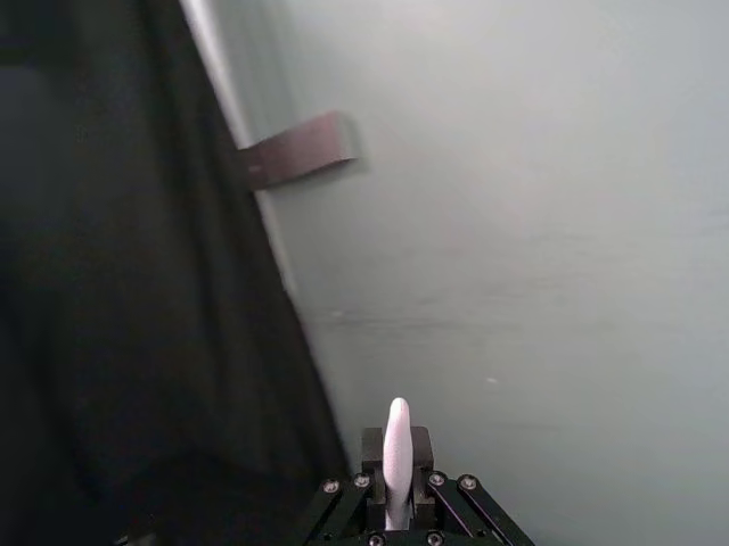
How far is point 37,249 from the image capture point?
0.753 m

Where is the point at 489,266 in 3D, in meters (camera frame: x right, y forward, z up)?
(0.206, 0.735, 0.012)

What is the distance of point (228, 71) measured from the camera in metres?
0.903

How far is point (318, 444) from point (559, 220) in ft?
2.348

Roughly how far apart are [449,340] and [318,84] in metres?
0.524

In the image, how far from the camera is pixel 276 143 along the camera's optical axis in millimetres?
857

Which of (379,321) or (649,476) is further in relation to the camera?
(379,321)

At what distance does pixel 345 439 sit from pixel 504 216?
26.07 inches

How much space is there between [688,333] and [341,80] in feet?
2.173

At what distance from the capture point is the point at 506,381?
0.780m

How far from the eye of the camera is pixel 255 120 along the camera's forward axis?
0.913 metres

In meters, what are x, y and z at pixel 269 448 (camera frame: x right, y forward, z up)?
(-0.214, 1.015, -0.398)

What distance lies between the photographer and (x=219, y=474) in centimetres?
80.4

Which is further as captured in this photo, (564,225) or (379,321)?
(379,321)

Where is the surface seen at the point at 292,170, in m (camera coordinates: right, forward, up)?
(-0.137, 0.856, 0.199)

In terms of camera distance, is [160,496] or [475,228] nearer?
[475,228]

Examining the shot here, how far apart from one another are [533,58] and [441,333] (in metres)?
0.470

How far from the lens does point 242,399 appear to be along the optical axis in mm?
985

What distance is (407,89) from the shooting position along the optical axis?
721 mm

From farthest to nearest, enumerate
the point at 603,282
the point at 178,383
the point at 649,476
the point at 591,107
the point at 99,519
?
the point at 178,383 > the point at 99,519 > the point at 649,476 > the point at 603,282 > the point at 591,107

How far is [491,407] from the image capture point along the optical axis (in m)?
0.815

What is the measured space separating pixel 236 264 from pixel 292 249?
122 mm

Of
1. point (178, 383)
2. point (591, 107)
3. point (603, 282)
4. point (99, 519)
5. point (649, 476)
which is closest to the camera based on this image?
point (591, 107)
